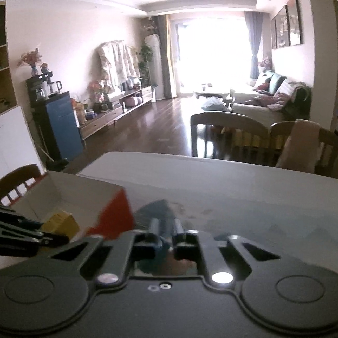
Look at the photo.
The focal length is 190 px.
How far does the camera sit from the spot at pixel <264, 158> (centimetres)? 96.9 centimetres.
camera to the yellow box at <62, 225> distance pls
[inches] 8.2 inches.
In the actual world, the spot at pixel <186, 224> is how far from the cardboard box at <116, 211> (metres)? 0.170 metres.
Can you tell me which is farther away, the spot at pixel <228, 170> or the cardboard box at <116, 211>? The spot at pixel <228, 170>.
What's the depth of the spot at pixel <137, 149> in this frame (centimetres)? 251.7 centimetres.
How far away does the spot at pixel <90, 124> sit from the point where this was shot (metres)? 2.600 metres.
